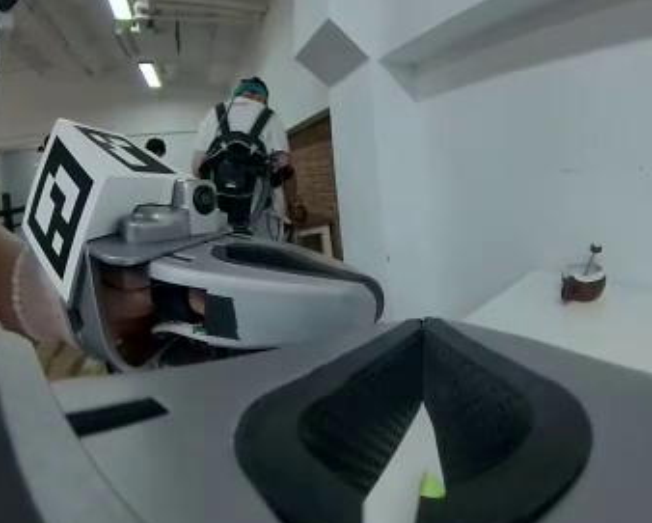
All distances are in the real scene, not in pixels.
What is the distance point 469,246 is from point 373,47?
0.85 m

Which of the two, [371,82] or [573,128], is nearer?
[573,128]

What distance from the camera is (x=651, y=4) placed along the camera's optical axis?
0.608ft

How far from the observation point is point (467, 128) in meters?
0.81

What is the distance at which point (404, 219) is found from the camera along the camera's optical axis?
113.5 cm

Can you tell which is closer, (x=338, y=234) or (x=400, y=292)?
(x=400, y=292)

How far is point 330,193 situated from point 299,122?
597mm

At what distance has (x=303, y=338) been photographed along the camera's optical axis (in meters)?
0.14

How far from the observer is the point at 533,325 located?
1.651 ft

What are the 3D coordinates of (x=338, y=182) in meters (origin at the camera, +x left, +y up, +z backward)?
(-0.052, 0.392, -1.448)

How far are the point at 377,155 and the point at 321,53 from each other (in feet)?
1.82

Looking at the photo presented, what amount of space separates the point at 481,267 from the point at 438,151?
466 mm

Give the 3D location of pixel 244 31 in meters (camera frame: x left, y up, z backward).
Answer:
(1.542, 3.381, -3.769)

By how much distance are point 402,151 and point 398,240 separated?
0.36m

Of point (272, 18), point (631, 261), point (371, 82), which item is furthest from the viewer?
point (272, 18)

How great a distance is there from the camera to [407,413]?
4.40 inches

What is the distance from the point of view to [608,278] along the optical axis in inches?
20.32

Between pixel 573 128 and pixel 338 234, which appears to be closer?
pixel 573 128

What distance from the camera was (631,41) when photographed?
0.873ft

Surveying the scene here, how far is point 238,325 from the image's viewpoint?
13.7 centimetres

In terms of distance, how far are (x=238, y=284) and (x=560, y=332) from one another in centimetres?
58.5

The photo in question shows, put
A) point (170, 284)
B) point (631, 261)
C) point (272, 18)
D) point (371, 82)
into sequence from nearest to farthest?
point (170, 284)
point (631, 261)
point (371, 82)
point (272, 18)

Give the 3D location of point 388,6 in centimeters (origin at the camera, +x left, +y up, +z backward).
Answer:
(-16.7, 91.9, -78.7)
